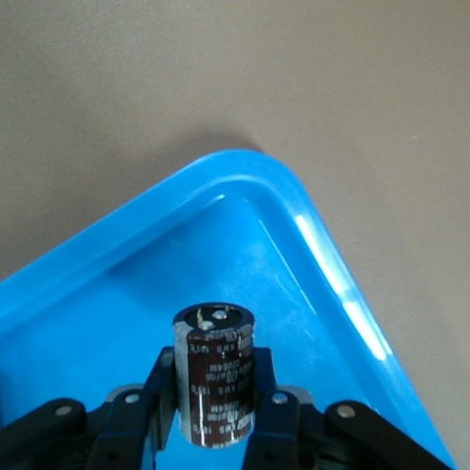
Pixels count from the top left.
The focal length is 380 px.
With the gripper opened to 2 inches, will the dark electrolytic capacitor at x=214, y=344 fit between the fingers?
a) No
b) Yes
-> b
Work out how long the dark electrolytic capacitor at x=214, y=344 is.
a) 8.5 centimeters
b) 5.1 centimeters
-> b
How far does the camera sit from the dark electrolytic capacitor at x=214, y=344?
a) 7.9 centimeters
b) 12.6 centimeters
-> b
